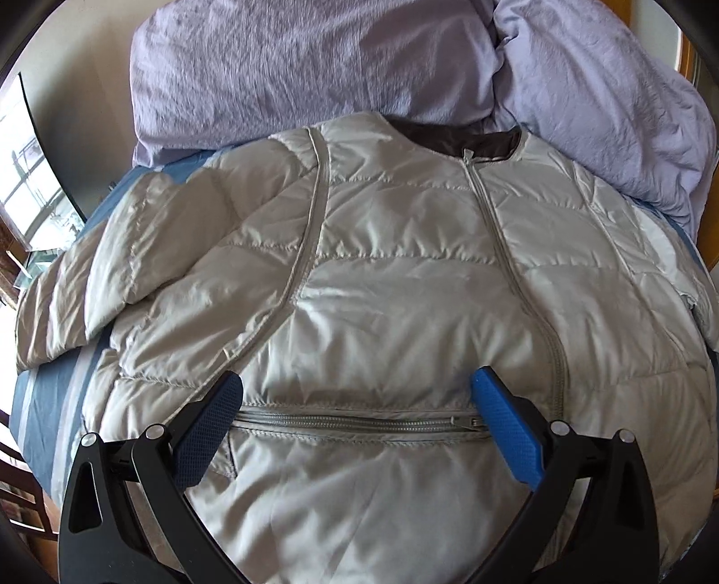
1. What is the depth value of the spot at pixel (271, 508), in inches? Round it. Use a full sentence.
The spot at pixel (271, 508) sits 3 inches from the camera.
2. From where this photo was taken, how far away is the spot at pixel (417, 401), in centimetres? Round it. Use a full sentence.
From the lens, the spot at pixel (417, 401) is about 10 centimetres away.
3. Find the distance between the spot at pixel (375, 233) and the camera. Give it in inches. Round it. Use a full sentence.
The spot at pixel (375, 233) sits 7 inches from the camera.
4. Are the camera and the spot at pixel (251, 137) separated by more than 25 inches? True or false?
False.
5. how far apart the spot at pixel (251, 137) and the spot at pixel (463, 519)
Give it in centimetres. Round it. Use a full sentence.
The 3D distance between the spot at pixel (251, 137) and the spot at pixel (463, 519) comes to 41 centimetres.
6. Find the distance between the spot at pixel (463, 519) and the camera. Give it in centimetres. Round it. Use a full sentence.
The distance between the lens and the spot at pixel (463, 519) is 7 centimetres.
